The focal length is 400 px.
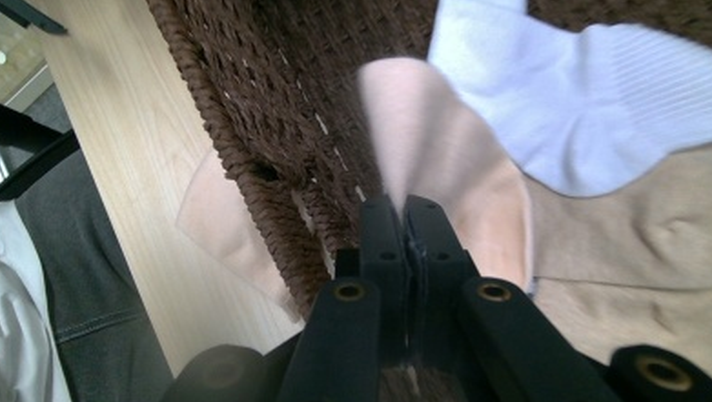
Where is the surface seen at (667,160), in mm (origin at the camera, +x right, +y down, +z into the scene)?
(140, -18, 175)

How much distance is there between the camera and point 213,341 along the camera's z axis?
262 millimetres

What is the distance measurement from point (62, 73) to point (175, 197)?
0.150 metres

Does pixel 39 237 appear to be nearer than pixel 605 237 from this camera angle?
No

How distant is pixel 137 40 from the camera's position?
299 mm

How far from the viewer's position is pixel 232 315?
10.22 inches

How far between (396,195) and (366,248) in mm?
44

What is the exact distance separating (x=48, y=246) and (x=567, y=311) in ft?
1.473

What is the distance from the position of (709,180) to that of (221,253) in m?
0.245

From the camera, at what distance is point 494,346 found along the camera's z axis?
0.189 feet

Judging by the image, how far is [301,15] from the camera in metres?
0.256

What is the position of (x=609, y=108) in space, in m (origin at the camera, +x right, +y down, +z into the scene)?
(0.124, -0.045, 0.191)

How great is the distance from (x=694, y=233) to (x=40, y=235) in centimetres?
50.6

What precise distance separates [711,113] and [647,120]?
0.023 meters

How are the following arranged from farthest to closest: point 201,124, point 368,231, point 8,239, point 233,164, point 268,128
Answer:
1. point 8,239
2. point 201,124
3. point 268,128
4. point 233,164
5. point 368,231

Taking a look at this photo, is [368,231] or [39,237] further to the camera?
[39,237]

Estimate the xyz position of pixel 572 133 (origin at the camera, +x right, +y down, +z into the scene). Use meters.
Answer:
(0.108, -0.034, 0.196)

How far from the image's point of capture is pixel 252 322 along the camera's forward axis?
255 millimetres

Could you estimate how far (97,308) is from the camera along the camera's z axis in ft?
1.266

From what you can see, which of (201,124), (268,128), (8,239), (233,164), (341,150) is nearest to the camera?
(233,164)

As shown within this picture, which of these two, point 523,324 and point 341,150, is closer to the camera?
point 523,324

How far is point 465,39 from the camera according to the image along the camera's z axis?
21.6cm

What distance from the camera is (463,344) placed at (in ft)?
0.240
